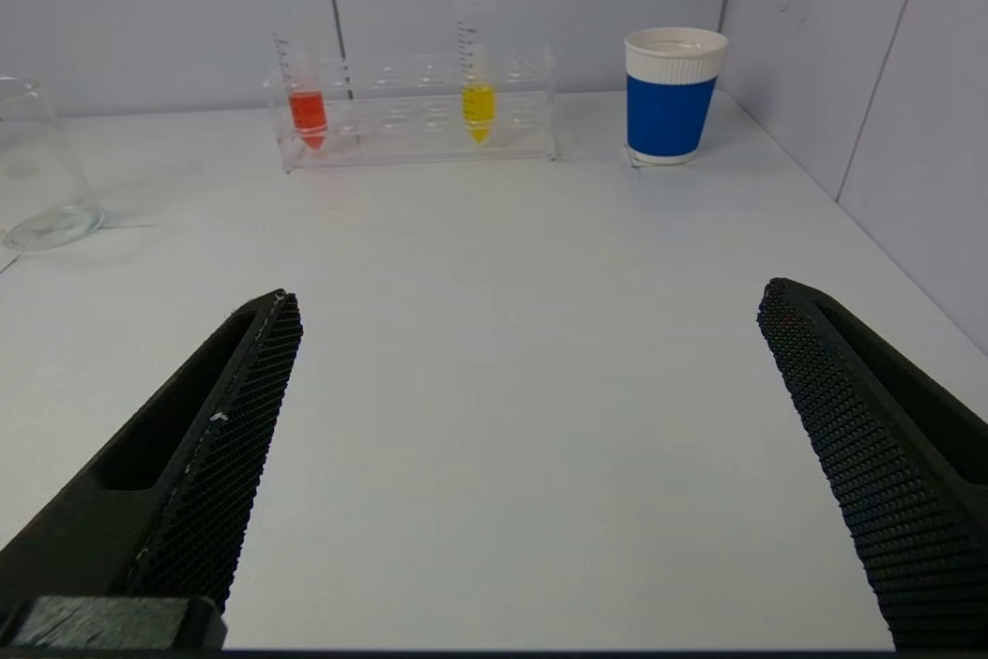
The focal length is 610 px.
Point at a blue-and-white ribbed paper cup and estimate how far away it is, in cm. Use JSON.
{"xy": [672, 54], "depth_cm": 43.9}
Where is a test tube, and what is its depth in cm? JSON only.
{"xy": [476, 64], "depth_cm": 49.8}
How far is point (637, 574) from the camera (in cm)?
22.6
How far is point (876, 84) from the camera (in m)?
0.387
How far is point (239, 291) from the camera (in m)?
0.387
